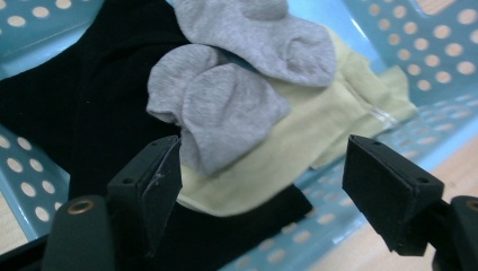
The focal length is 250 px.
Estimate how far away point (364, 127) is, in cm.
17.9
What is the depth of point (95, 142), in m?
0.157
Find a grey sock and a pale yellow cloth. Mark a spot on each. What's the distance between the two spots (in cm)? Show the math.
Grey sock: pixel (210, 96), depth ≈ 15.5 cm
Pale yellow cloth: pixel (337, 110), depth ≈ 18.4 cm
Gap across the image ≈ 9.2 cm
Depth gap = 18.4 − 15.5 = 2.9 cm
Distance = √(gap across the image² + depth gap²) = √(9.2² + 2.9²) = 9.6 cm
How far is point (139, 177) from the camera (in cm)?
6.8
